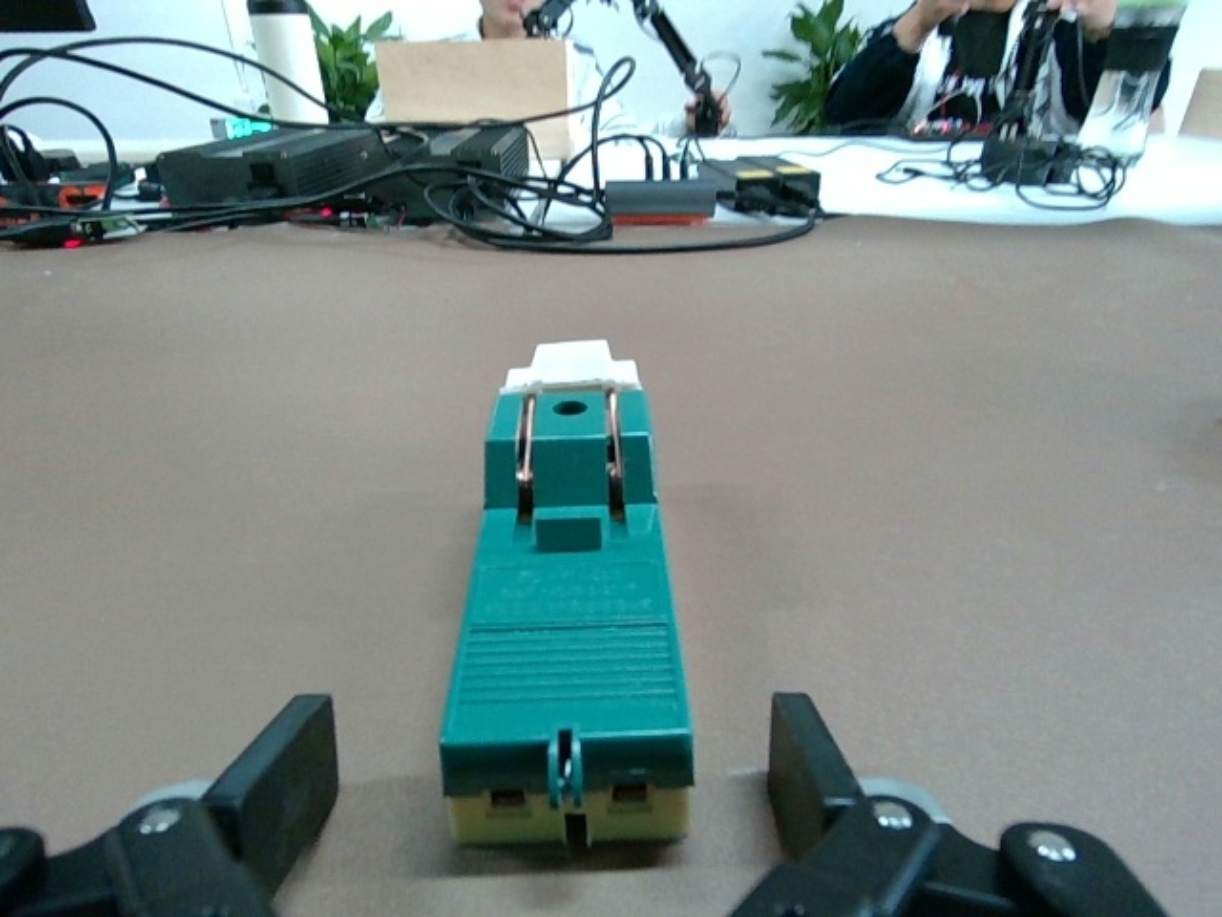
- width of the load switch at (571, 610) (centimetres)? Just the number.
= 4.3
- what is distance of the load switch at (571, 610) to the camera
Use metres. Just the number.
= 0.149
